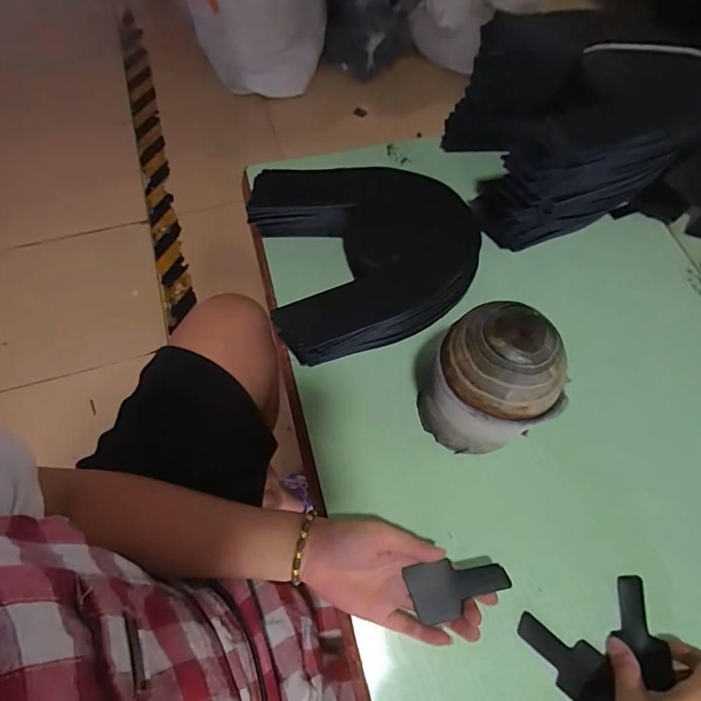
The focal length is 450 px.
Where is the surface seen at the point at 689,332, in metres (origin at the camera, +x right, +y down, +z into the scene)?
(0.402, -0.021, 0.533)

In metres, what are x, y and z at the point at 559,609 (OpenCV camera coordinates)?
(0.187, 0.232, 0.402)

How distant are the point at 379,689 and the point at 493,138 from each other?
66.0cm

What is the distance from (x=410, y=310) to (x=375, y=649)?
1.024 feet

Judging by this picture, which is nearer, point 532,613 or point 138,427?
point 532,613

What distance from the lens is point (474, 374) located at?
0.342 metres

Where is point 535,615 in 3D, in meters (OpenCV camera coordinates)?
(0.164, 0.236, 0.400)

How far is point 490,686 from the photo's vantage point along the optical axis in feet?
1.245

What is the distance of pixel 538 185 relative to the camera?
0.476 m

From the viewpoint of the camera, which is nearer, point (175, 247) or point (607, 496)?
point (607, 496)

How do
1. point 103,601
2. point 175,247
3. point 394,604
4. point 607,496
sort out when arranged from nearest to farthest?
1. point 103,601
2. point 394,604
3. point 607,496
4. point 175,247

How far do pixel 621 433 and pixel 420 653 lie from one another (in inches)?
13.44

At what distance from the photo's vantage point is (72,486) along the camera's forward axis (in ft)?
1.157

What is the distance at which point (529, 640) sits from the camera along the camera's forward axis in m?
0.393

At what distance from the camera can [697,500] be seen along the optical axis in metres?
0.489

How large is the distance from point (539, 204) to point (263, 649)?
52.0 centimetres

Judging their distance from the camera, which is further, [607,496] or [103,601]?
[607,496]

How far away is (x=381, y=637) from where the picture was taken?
39.4cm

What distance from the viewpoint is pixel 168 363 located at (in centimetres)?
51.3

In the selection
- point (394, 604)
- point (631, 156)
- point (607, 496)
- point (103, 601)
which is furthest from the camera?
point (607, 496)

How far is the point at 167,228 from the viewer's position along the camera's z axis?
147.3 cm

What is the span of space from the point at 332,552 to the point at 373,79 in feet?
5.913

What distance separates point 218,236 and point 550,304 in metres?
1.301
